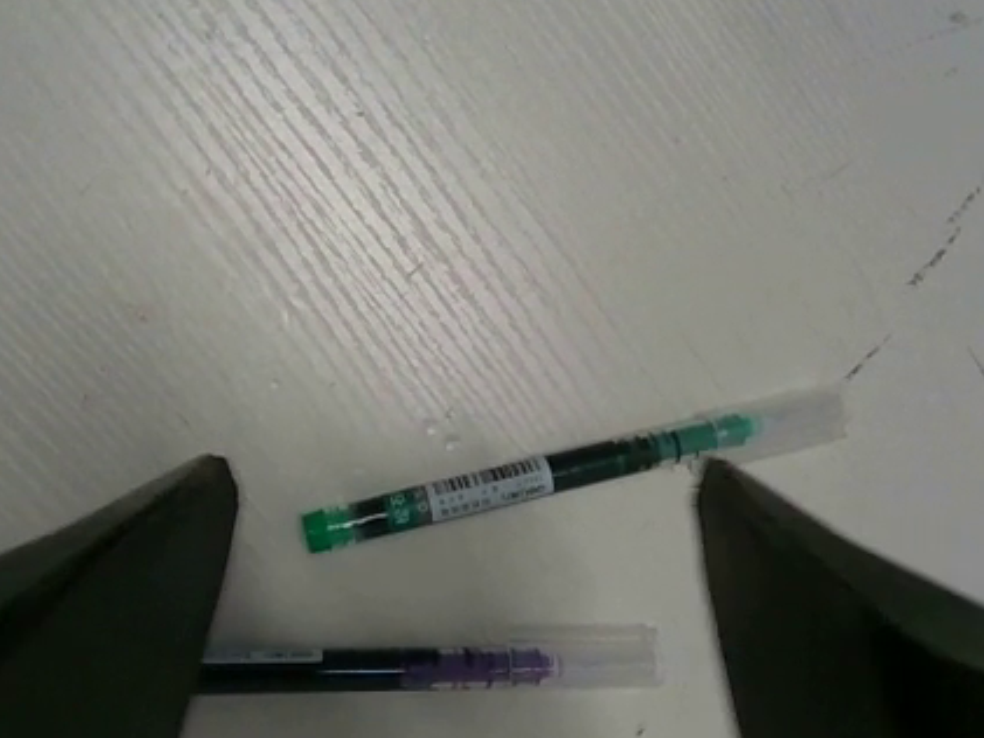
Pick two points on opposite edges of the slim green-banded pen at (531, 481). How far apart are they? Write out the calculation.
Real span ≈ 14.4 cm
Edge pixels: (304, 534), (841, 410)
Span in pixels = √((841 − 304)² + (534 − 410)²) = 551 px
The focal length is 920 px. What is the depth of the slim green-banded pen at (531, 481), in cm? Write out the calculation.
Depth = focal length × real span ÷ span in pixels = 920 × 14.4 ÷ 551 = 24.0 cm
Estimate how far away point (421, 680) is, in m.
0.214
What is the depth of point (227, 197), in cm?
20.5
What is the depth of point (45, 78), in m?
0.195
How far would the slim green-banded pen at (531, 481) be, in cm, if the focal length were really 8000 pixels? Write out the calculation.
Depth = focal length × real span ÷ span in pixels = 8000 × 14.4 ÷ 551 = 209.1 cm
